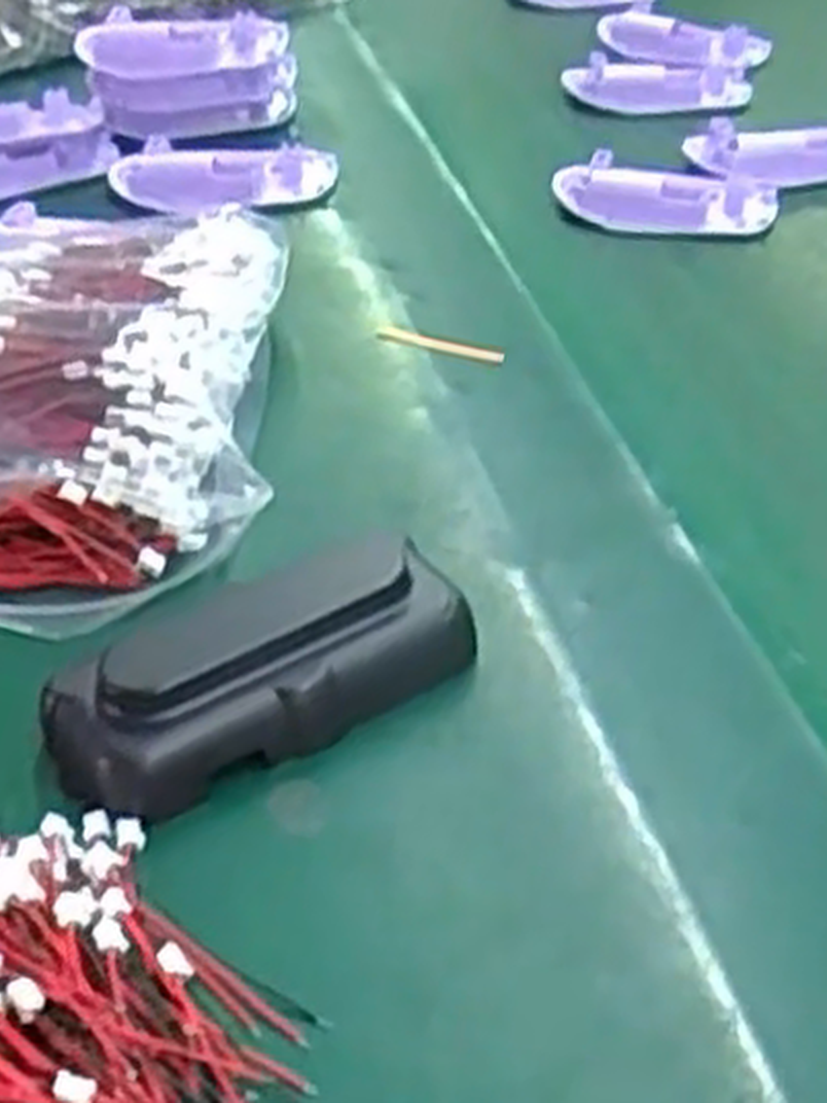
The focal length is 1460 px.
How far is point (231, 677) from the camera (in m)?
0.357
